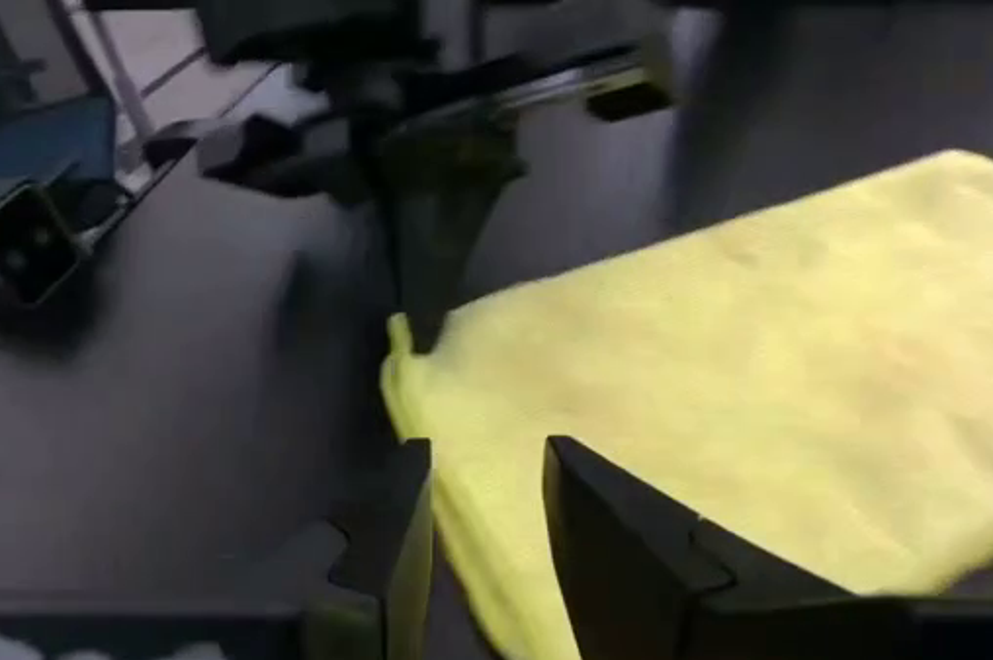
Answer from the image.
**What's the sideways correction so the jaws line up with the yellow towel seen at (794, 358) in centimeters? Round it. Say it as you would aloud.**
twelve centimetres to the right

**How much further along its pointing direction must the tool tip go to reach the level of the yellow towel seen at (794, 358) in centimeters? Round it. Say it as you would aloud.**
twelve centimetres

